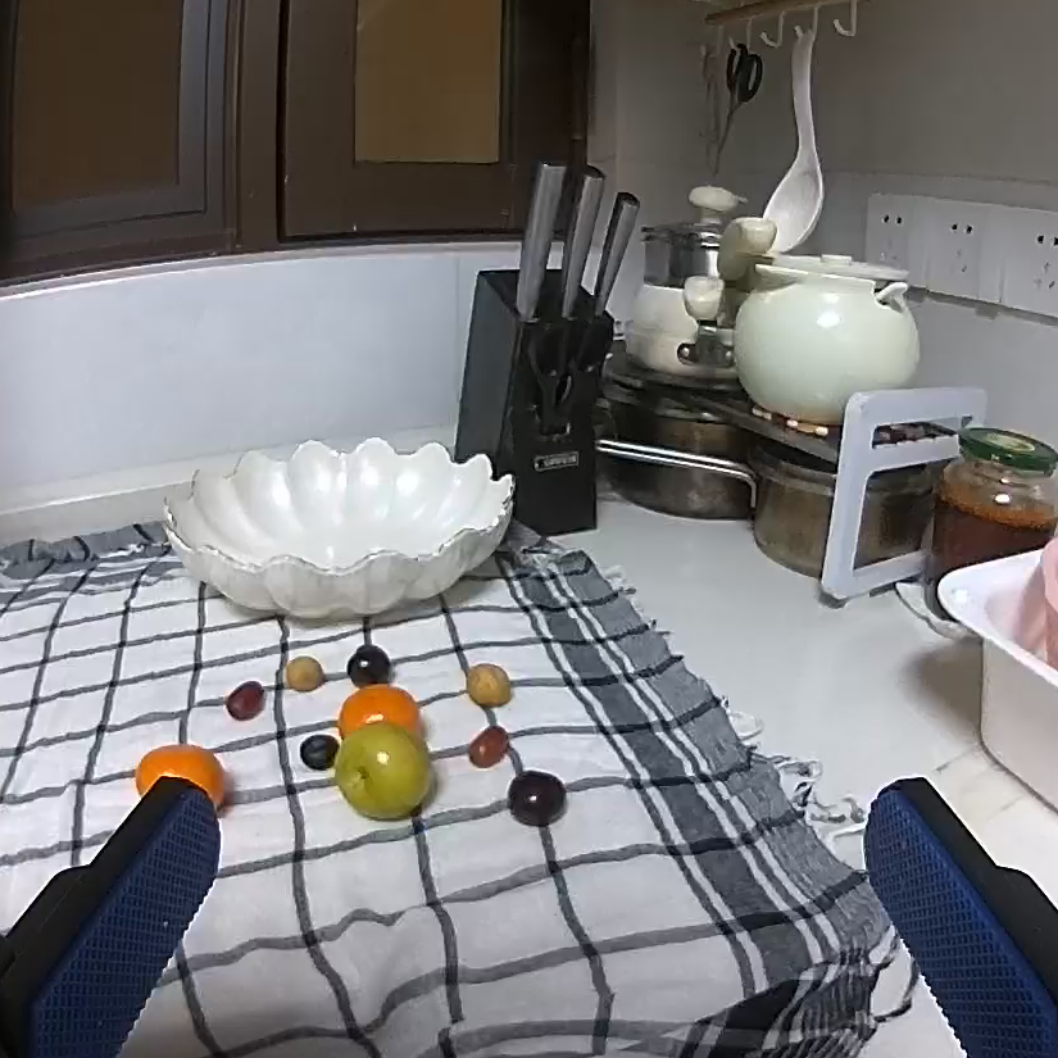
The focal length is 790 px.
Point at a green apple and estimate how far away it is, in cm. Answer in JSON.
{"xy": [385, 766], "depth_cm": 36.1}
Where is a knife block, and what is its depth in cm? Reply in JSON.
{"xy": [534, 372], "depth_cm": 64.1}
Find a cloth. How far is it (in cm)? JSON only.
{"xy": [449, 1032], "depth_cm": 25.7}
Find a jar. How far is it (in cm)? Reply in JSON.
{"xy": [997, 494], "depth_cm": 51.5}
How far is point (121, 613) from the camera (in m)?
0.56
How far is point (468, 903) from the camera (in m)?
0.33
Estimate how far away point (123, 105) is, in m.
0.69
